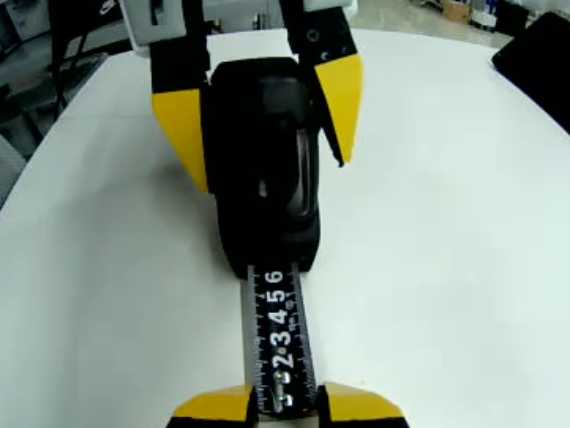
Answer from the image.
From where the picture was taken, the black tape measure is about 12 centimeters away.
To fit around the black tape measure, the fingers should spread 2 centimeters.
